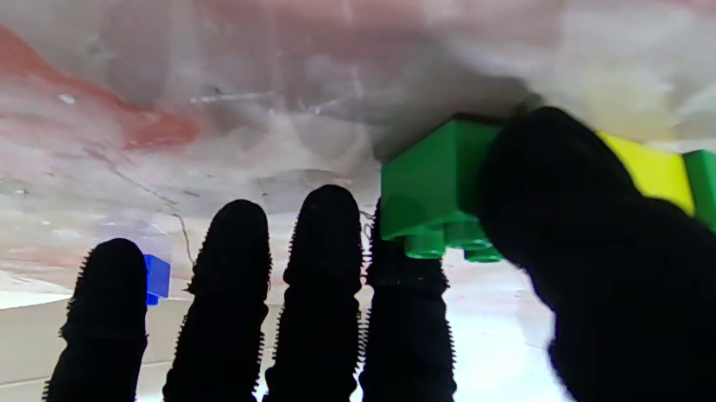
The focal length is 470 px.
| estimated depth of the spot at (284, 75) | 8.6cm |
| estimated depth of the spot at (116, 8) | 6.7cm |
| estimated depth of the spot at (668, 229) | 6.7cm |
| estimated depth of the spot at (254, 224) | 12.0cm |
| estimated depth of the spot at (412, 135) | 10.9cm |
